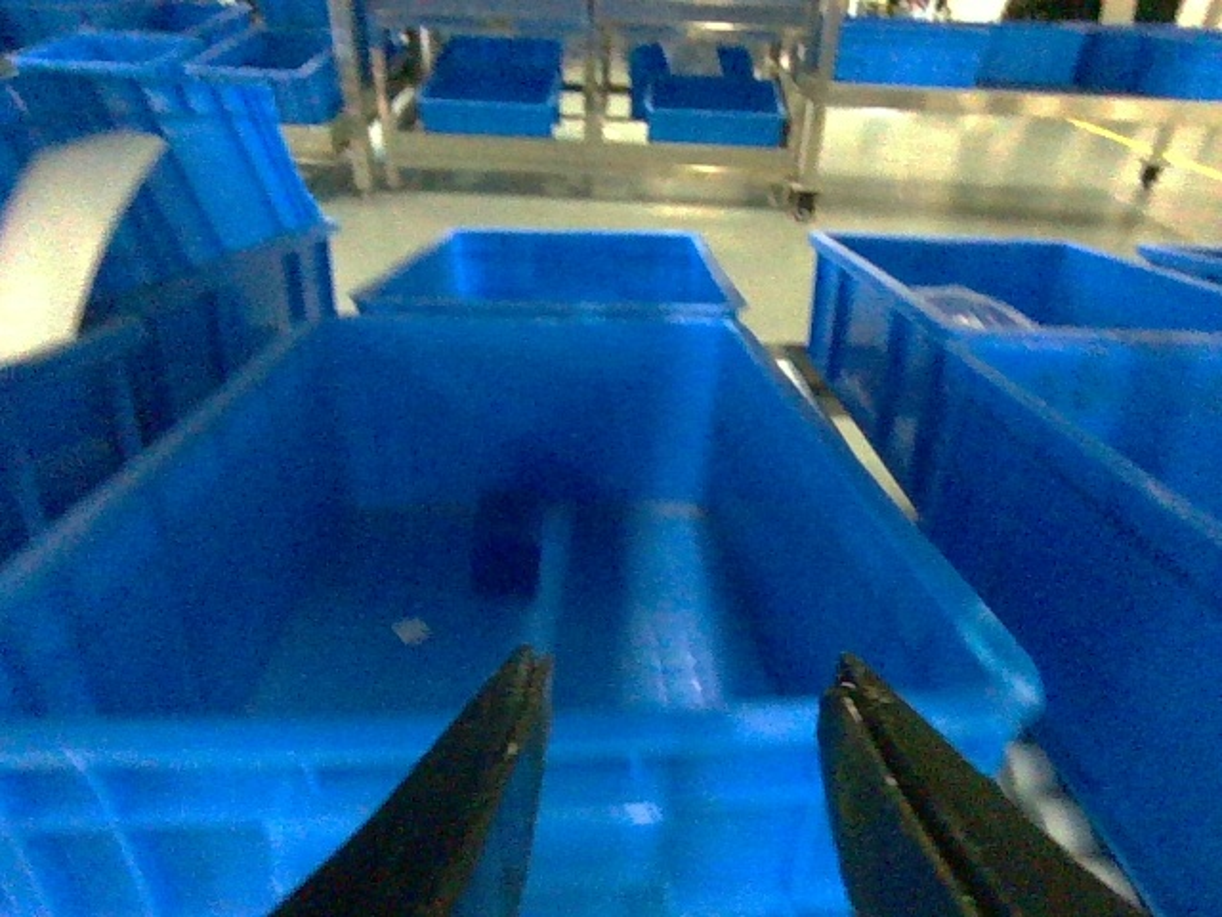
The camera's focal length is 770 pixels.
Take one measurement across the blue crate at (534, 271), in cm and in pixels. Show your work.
Physical size ≈ 31.8 cm
Edges: (394, 270), (722, 274)
Apparent size = √((722 - 394)² + (274 - 270)²) = 328 px
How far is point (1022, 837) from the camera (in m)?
0.068
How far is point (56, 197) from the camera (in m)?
0.518
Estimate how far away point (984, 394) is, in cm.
49.7
